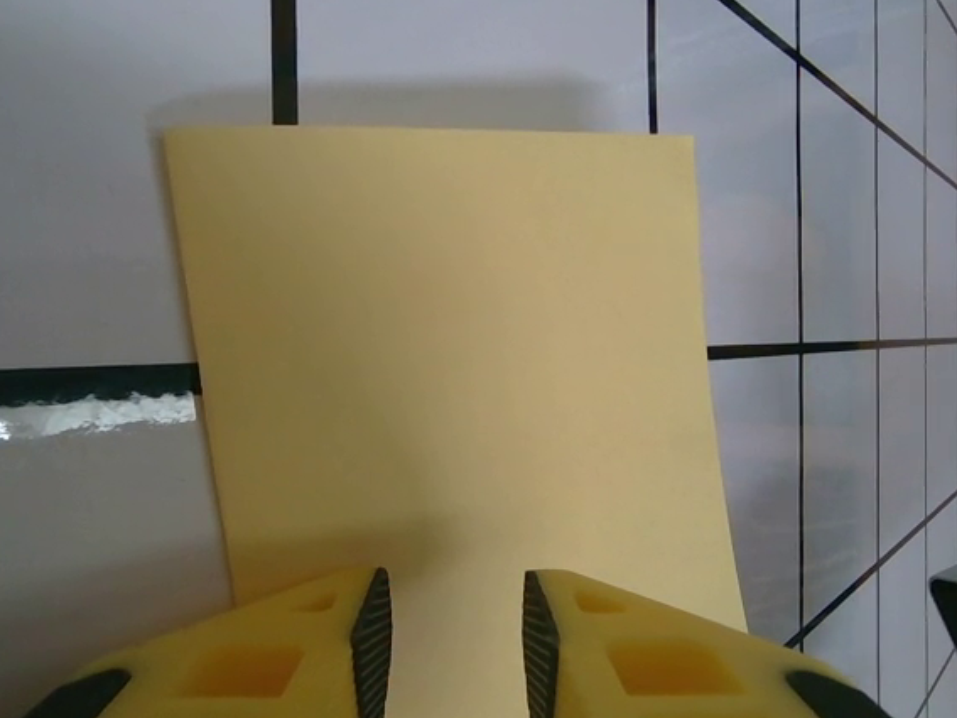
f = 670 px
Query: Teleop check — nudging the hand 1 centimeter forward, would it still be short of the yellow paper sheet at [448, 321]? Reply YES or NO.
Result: YES.
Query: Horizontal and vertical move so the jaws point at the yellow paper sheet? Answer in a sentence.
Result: Relative to where the gripper currently aims, the yellow paper sheet lies 0.1 centimeters to the left and 3.1 centimeters up.
